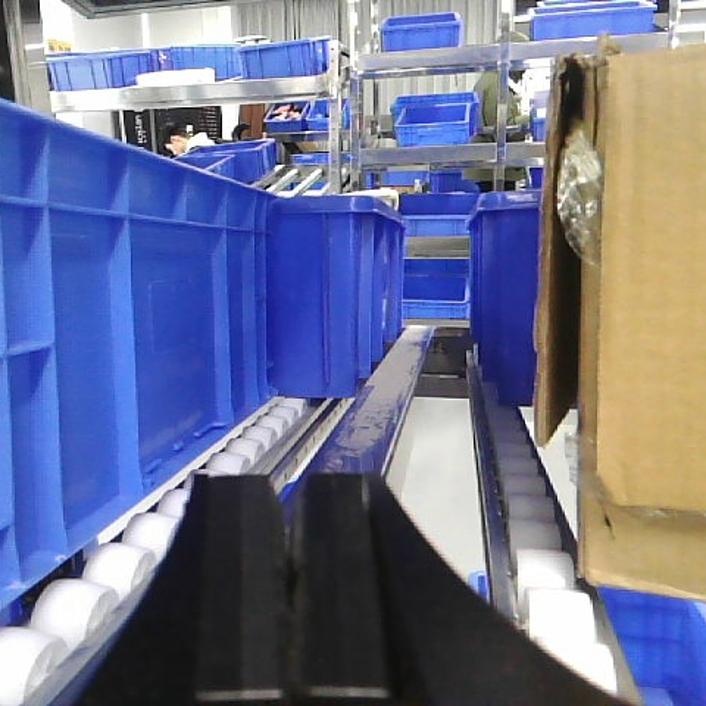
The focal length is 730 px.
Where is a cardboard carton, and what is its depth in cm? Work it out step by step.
Pixel: (677, 293)
Opposite edges: (645, 52), (645, 590)
Size in pixels = 590 - 52 = 538 px
Actual size: about 19.0 cm
Depth = focal length * actual size / size in pixels = 730 * 19.0 / 538 = 25.8 cm
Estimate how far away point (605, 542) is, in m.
0.28
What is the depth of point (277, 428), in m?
0.56
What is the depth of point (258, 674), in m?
0.07
